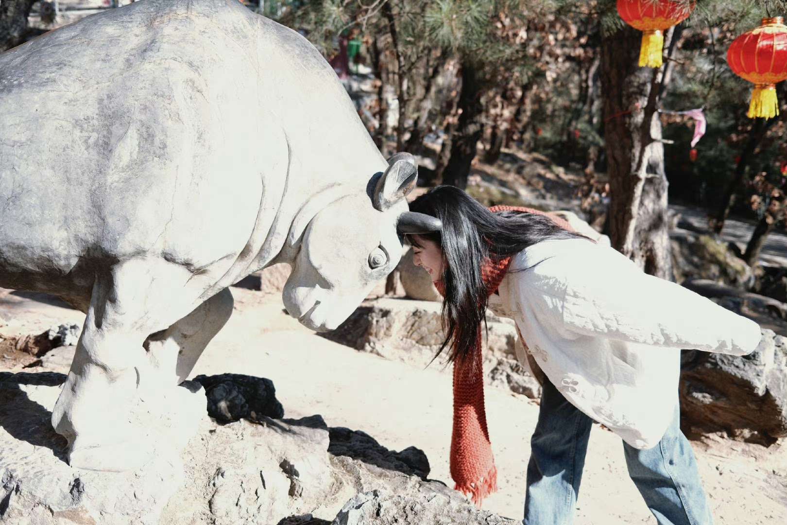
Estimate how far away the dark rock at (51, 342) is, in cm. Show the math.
Edges: (15, 349), (81, 328)
Real size ~ 38.8 cm
Size in pixels = sqrt((81 - 15)**2 + (349 - 328)**2) = 69 px
Focal length ~ 730 px
Depth = focal length * real size / size in pixels = 730 * 38.8 / 69 = 410.5 cm
